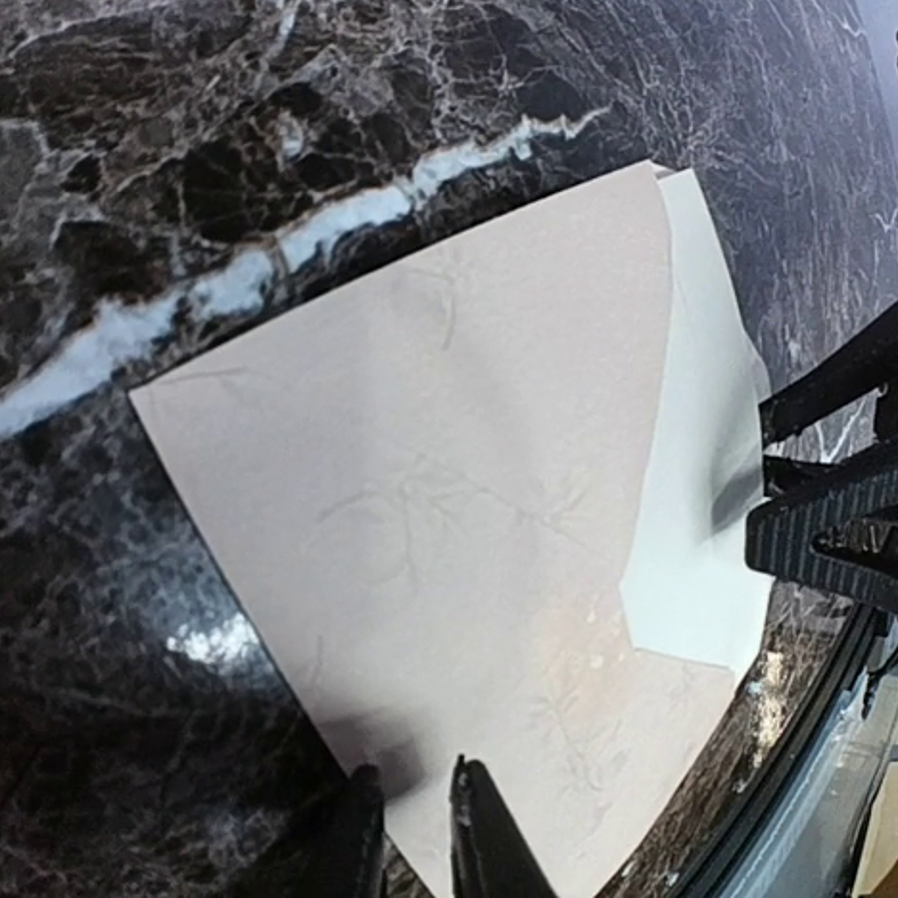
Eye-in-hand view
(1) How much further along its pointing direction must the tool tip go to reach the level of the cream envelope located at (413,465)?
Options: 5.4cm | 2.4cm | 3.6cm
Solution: 2.4cm
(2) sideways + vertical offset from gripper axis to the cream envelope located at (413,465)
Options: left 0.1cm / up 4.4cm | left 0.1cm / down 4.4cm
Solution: left 0.1cm / up 4.4cm
